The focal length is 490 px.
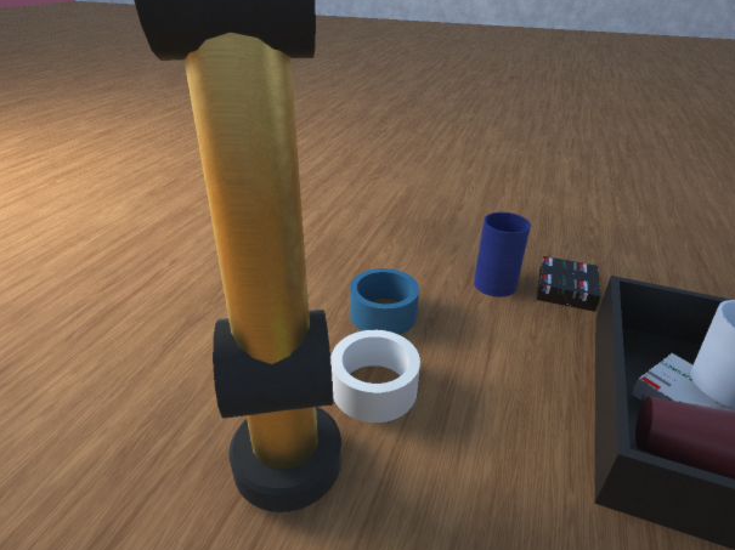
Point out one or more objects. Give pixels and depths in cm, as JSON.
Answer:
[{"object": "box", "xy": [569, 283], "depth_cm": 71.6}, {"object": "cup", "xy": [729, 356], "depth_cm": 49.3}]

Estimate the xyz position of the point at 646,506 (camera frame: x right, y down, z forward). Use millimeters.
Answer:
(252, 210, 439)

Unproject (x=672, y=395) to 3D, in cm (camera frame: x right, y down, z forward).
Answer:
(33.6, 13.3, 53.5)

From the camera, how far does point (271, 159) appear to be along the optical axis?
30.1 centimetres

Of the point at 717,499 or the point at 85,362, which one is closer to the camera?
the point at 717,499

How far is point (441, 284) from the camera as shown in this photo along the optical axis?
0.76m

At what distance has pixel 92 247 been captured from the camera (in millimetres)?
839

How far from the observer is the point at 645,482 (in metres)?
0.42

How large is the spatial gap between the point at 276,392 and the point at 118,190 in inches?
33.36

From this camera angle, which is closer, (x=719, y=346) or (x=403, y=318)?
(x=719, y=346)

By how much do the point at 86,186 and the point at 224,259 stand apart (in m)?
0.89

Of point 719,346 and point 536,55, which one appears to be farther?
point 536,55

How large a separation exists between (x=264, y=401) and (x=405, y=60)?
88.00 inches

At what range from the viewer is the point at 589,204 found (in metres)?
1.01

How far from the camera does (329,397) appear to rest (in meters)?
0.39

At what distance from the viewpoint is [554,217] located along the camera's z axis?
37.59 inches

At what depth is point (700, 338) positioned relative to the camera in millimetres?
641

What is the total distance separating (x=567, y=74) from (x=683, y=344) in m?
1.77
